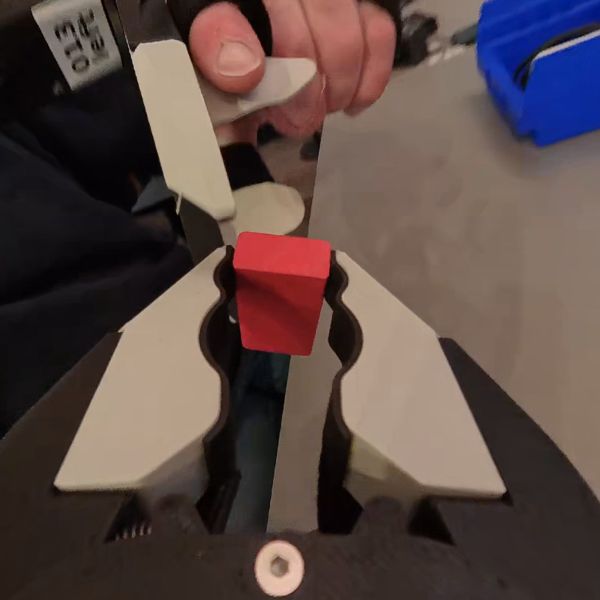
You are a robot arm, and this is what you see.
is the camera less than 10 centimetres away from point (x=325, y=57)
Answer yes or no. no
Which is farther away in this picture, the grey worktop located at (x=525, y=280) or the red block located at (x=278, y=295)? grey worktop
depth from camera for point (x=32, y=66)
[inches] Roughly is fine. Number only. 7
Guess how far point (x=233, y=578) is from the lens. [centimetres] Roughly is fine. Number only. 5
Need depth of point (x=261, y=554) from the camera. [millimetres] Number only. 52
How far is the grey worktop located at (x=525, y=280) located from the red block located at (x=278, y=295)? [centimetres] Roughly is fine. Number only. 29
